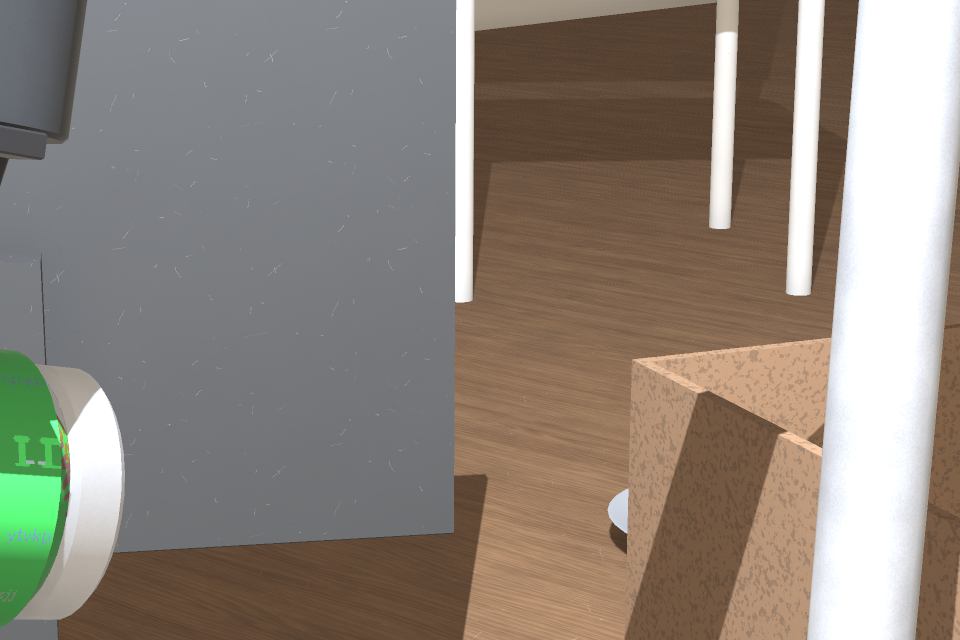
estimated depth of the point at [204, 622] (m): 1.30
the point at [804, 593] distance from the point at [332, 546] (m): 0.55
larger camera distance the point at [246, 504] or the point at [460, 89]: point at [460, 89]
